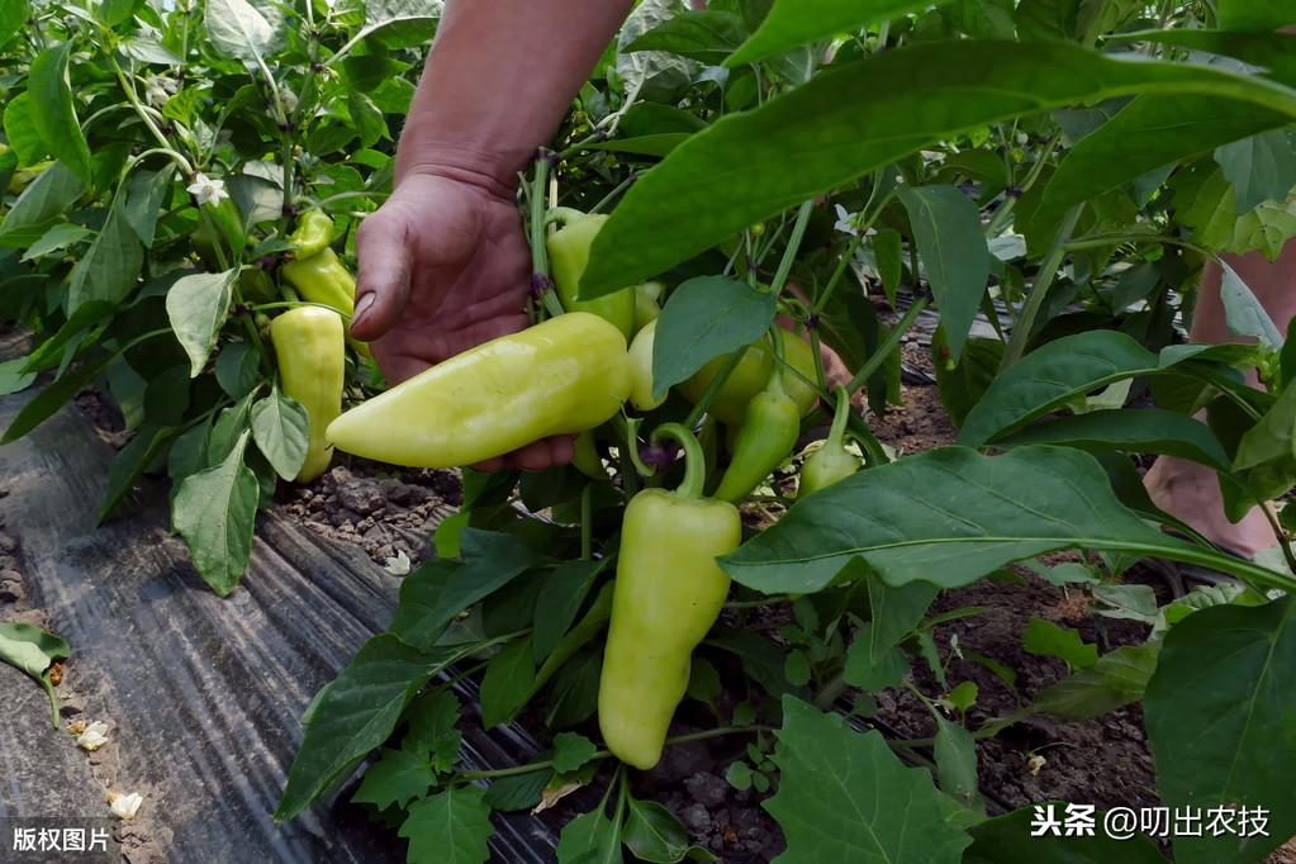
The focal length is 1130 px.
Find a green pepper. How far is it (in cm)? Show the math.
Position in the image: (661, 606)
Edge pixels: (627, 763), (694, 440)
Size in pixels = √((694 - 627)² + (763 - 440)²) = 330 px
Real size ≈ 15.1 cm
Distance from the camera = focal length · real size / size in pixels = 1130 · 15.1 / 330 = 51.7 cm
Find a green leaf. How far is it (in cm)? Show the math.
Position in the image: (949, 521)
Edge pixels: (720, 560), (1240, 564)
Size in pixels = √((1240 - 720)² + (564 - 560)²) = 520 px
Real size ≈ 17.8 cm
Distance from the camera = focal length · real size / size in pixels = 1130 · 17.8 / 520 = 38.7 cm
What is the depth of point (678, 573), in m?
0.50
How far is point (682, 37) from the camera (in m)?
0.54
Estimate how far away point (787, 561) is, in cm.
38.8
